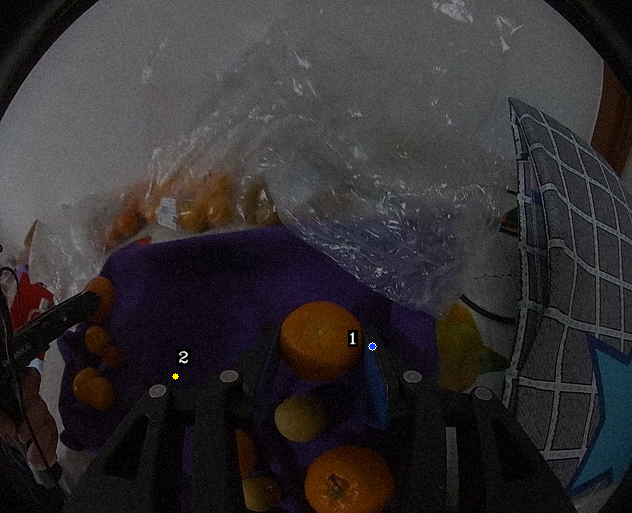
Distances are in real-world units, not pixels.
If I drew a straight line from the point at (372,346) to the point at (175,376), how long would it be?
approx. 5.9 inches
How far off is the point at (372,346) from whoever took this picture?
approx. 3.9 inches
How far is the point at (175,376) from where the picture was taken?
approx. 5.9 inches
